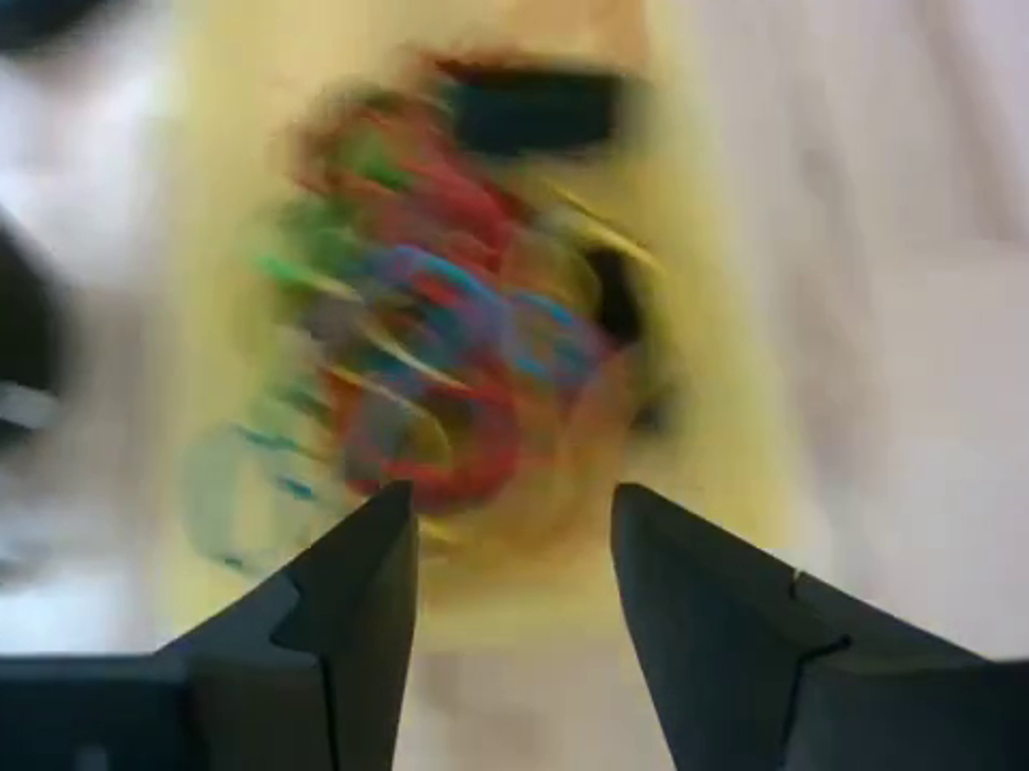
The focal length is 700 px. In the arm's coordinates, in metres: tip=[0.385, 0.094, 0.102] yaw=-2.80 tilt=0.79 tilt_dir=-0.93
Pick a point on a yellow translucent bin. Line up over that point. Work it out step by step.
Yellow translucent bin: at (273, 50)
Where the gripper would land: (584, 581)
Error right in the image ≈ -0.106 m
Error up in the image ≈ 0.206 m
Image right, in the arm's axes = (cos(yaw), sin(yaw)) = (cos(-2.80), sin(-2.80)) = (-0.942, -0.335)
Image up, in the arm's axes = (-sin(yaw), cos(yaw)) = (0.335, -0.942)
Move = error right * image right + error up * image up = -0.106 * (-0.942, -0.335) + 0.206 * (0.335, -0.942) = (0.169, -0.159) m
New position = tip + move = (0.385, 0.094) + (0.169, -0.159) = (0.554, -0.065) m
Length of the move = sqrt(0.169^2 + (-0.159)^2) = 0.232 m
Lined up before moving (within 0.02 m)? 0.232 >= 0.02, so no
